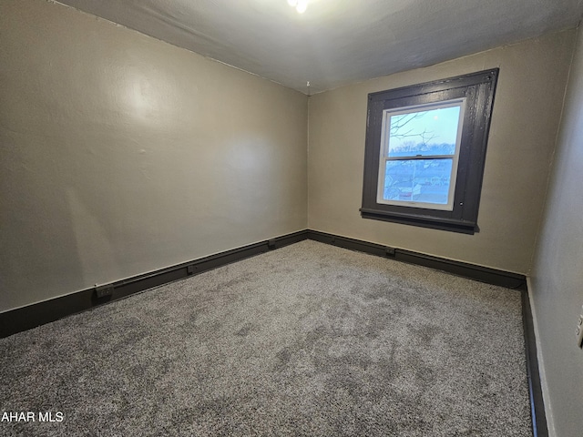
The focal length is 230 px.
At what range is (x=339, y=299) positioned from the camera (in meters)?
2.01

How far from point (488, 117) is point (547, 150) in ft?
1.71

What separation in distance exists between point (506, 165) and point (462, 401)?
2.04 metres

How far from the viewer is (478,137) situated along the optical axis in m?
2.23

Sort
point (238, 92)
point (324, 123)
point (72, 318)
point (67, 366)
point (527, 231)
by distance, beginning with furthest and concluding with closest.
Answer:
point (324, 123) > point (238, 92) > point (527, 231) > point (72, 318) > point (67, 366)

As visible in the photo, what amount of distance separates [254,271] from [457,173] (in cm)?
237

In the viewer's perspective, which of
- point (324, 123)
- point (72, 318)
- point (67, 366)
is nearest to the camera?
point (67, 366)

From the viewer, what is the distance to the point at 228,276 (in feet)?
8.16

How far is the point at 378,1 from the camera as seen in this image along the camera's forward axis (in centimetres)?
152

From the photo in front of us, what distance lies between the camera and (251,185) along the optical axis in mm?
2922

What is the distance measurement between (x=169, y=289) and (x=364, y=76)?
315 cm

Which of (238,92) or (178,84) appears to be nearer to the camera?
(178,84)

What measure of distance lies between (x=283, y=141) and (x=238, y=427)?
9.73 feet

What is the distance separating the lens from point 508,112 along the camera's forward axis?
2.06 metres

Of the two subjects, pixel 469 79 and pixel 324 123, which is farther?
pixel 324 123

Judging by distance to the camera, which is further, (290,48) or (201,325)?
(290,48)

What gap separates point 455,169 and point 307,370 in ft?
7.76

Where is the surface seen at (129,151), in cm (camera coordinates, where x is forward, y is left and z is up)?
(196, 136, 56)

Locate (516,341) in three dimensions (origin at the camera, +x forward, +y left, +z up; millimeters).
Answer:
(1480, -1424, -783)

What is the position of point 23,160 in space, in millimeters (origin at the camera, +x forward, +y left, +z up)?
(1543, 1773, 382)

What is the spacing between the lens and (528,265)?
2104 mm

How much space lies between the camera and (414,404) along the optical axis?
1087 mm
